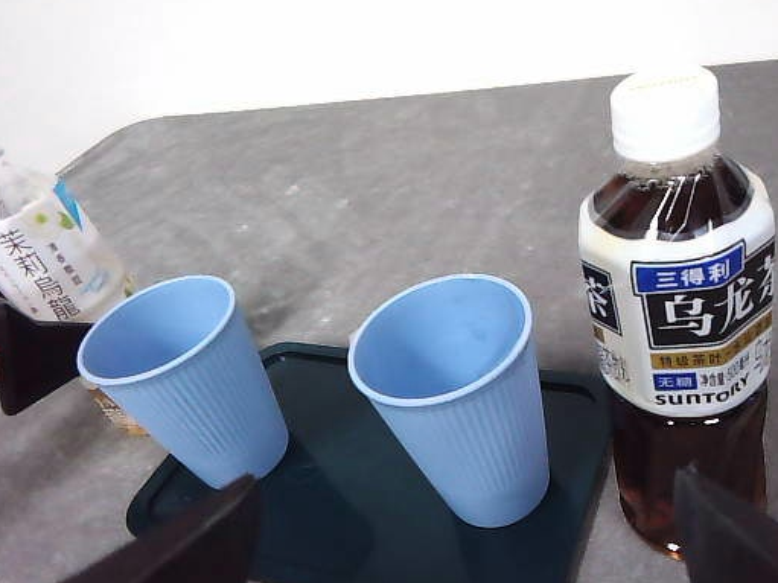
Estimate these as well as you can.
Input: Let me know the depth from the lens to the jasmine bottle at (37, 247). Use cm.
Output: 35.4 cm
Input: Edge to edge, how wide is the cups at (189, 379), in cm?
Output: 7.2 cm
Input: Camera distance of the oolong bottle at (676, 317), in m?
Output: 0.218 m
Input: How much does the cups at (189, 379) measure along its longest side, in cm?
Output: 11.9 cm
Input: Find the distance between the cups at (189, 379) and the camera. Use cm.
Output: 32.9 cm
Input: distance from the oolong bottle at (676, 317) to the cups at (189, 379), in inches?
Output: 9.0 in
